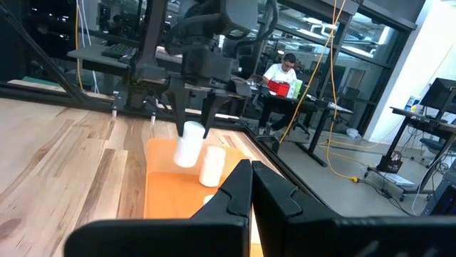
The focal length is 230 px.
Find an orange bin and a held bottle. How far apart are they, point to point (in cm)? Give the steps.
Orange bin: pixel (163, 193), depth ≈ 39.4 cm
Held bottle: pixel (188, 143), depth ≈ 36.5 cm
Gap in the image plane ≈ 9.9 cm
Depth gap = 39.4 − 36.5 = 2.9 cm
Straight-line distance = √(gap in the image plane² + depth gap²) = √(9.9² + 2.9²) = 10.3 cm
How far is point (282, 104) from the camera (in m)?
2.935
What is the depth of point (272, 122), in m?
3.473
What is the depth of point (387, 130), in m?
4.440
